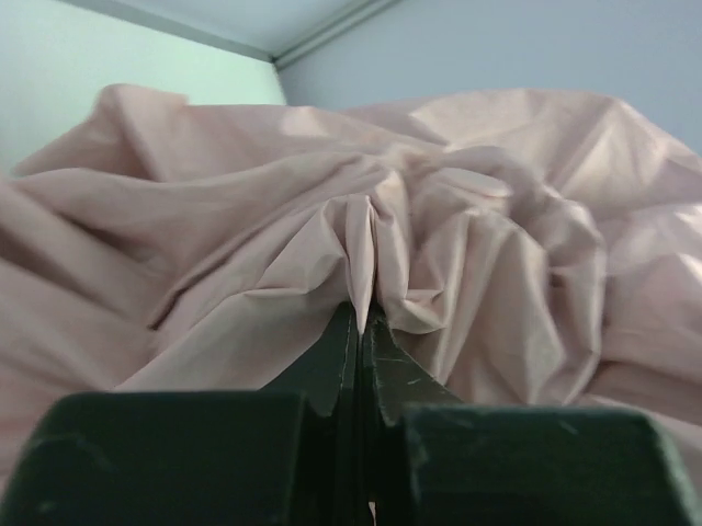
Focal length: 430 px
Operator: Distance of the spot at pixel [310, 269] from the lens?
(a) 0.081 m (b) 0.126 m
Robot: b
Operator: The spot at pixel [602, 459] vs the spot at pixel [210, 93], which is nearer the lens?
(a) the spot at pixel [602, 459] (b) the spot at pixel [210, 93]
Robot: a
Operator: how far between the spot at pixel [612, 84] and the spot at pixel [602, 459]
(a) 0.167 m (b) 0.763 m (c) 0.356 m
Robot: b
Operator: Does the spot at pixel [609, 91] sit beyond the 0.36 m mark from the camera?
(a) No (b) Yes
Robot: b
Operator: which is deeper the spot at pixel [257, 316] or the spot at pixel [370, 63]
(a) the spot at pixel [257, 316] (b) the spot at pixel [370, 63]
Robot: b
Operator: Camera distance of the spot at pixel [612, 84]?
(a) 0.434 m (b) 0.636 m
Robot: b
Operator: what's the real distance the spot at pixel [370, 63] to the spot at pixel [257, 316]
(a) 2.648 m (b) 0.752 m (c) 1.411 m
Robot: b
Operator: How far off is the spot at pixel [210, 93] from the spot at pixel [609, 91]?
(a) 0.137 m (b) 0.595 m (c) 0.285 m (d) 0.065 m
Robot: b
